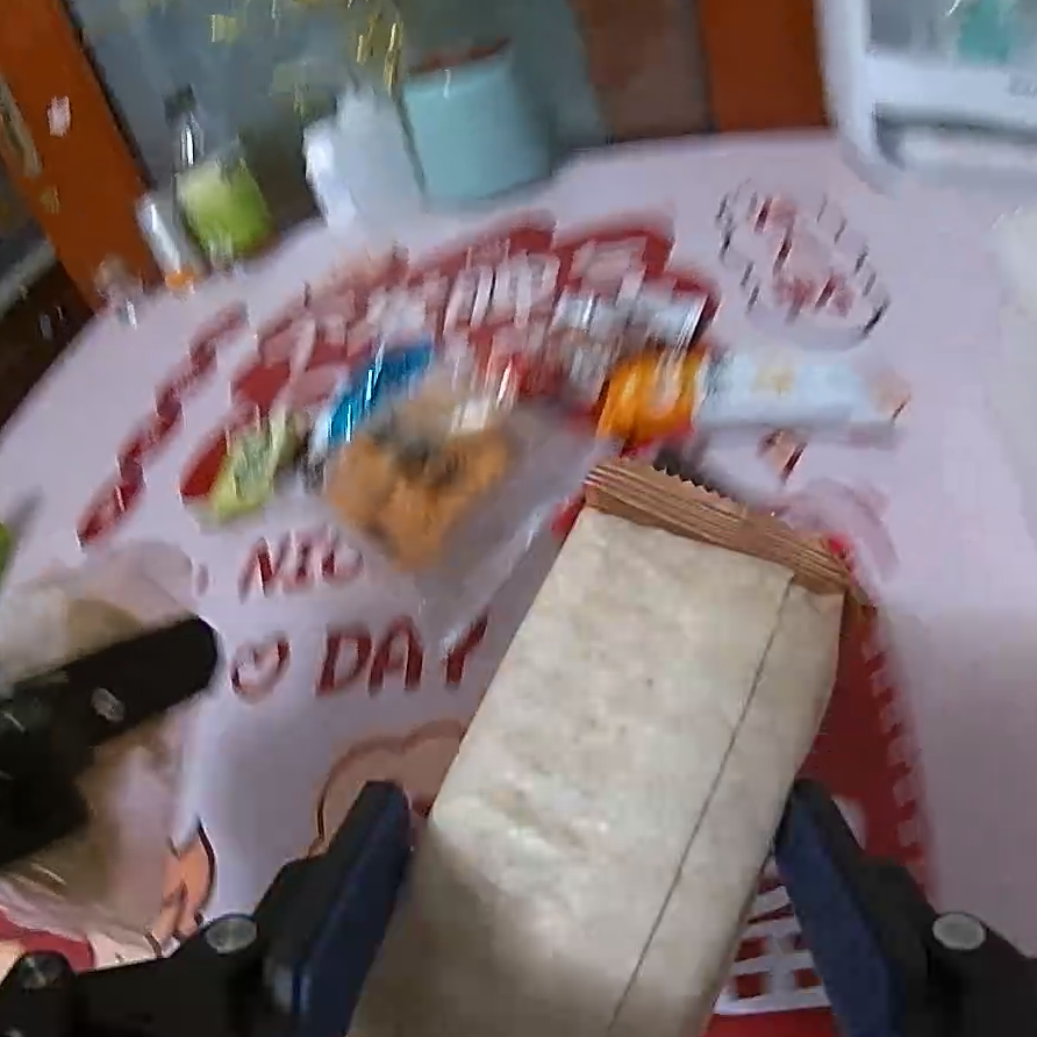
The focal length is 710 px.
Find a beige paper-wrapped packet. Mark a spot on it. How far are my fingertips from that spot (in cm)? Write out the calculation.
Where the fingertips would meet: at (597, 801), depth ~ 12.9 cm
Beige paper-wrapped packet: at (553, 962), depth ~ 10.0 cm
Ahead = object depth - fingertip depth = 10.0 - 12.9 = -2.9 cm
Right of the fingertips ~ -0.7 cm
Down from the fingertips ~ 1.8 cm
Straight-line distance = sqrt(ahead**2 + right**2 + down**2) = sqrt((-2.9)**2 + (-0.7)**2 + 1.8**2) = 3.5 cm
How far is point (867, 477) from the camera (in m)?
0.277
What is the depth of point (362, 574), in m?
0.298
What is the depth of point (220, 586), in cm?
31.4
